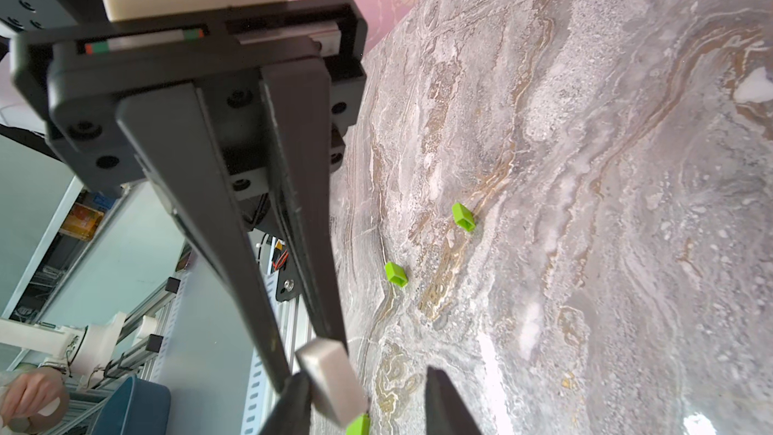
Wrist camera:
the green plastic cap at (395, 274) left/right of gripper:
right
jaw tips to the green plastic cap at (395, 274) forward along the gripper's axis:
20 cm
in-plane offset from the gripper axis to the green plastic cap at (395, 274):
right: 2 cm, down: 13 cm
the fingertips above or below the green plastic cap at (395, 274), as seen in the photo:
below
